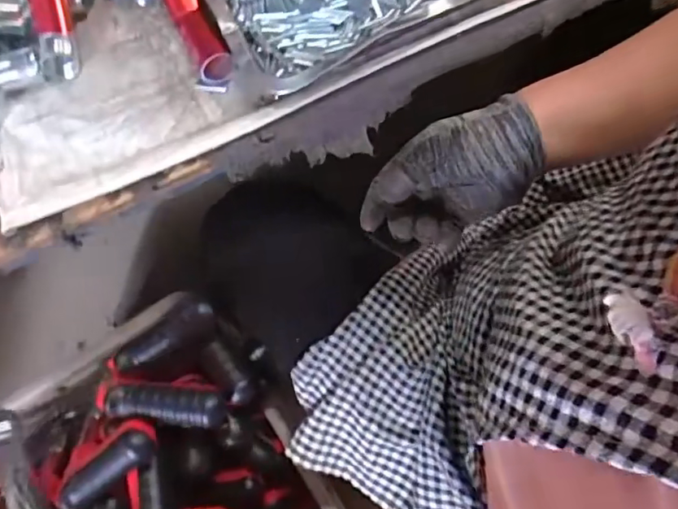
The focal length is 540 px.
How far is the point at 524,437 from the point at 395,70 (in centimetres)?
30.9

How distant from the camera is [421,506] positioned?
1.581 feet

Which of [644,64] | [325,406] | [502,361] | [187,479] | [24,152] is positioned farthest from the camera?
[187,479]

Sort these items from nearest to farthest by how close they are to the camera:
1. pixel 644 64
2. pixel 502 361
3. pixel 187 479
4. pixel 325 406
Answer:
pixel 502 361 < pixel 644 64 < pixel 325 406 < pixel 187 479

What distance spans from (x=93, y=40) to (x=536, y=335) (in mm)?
444

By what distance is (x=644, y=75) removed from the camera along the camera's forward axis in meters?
0.371

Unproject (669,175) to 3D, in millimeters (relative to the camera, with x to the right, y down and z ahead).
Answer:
(171, -42, 279)

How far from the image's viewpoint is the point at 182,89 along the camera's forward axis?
44.5 centimetres

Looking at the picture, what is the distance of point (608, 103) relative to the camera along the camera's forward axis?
37.7cm

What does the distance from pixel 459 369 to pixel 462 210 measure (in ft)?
0.447

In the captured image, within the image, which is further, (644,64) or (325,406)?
(325,406)

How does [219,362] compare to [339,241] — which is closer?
[219,362]

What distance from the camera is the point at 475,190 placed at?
1.368 feet

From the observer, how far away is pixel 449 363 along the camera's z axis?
47.9cm

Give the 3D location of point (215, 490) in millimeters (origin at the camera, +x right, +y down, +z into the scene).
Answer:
(-141, 267, 621)

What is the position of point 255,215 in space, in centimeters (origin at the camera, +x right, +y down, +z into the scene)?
(-9.3, -4.5, 59.7)

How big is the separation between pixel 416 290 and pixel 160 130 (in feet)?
0.902

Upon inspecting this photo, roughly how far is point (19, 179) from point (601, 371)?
42.4 centimetres

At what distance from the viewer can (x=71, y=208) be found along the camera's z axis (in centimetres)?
40.3

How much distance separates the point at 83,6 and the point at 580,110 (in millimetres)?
426

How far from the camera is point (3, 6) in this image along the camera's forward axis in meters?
0.440

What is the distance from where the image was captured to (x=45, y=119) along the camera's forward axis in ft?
1.428

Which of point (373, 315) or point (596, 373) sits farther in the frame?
point (373, 315)
